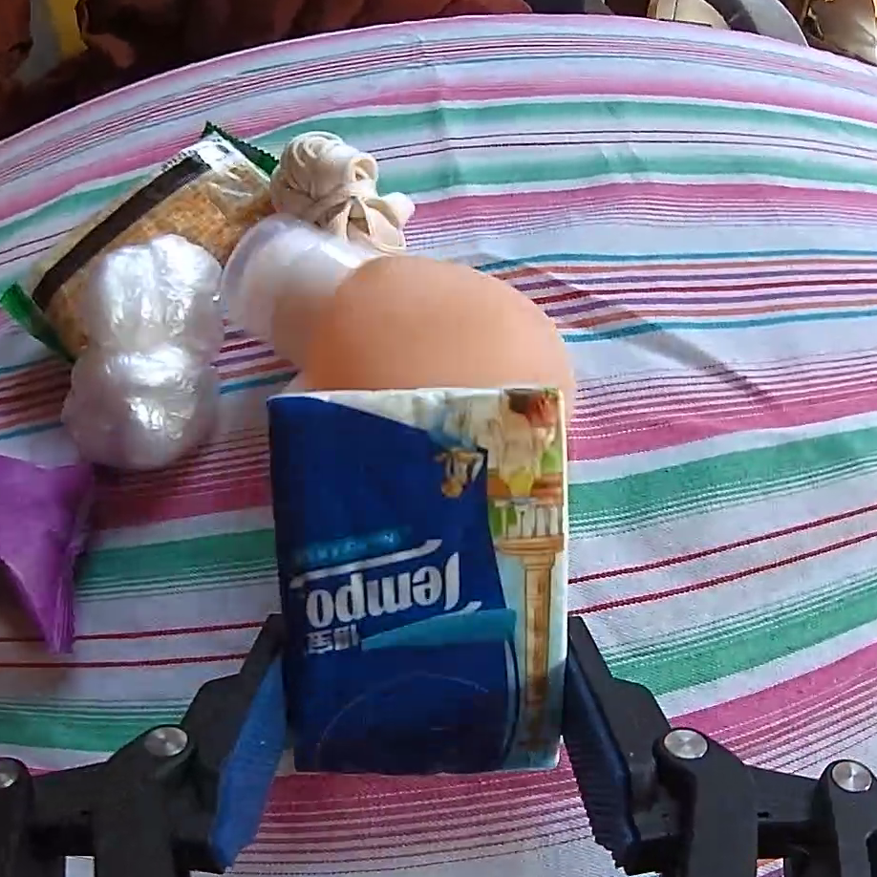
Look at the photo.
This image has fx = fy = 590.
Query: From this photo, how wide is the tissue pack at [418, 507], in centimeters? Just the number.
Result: 5
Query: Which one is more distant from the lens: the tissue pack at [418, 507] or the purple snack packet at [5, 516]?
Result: purple snack packet
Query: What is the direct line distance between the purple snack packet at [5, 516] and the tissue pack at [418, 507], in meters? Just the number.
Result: 0.11
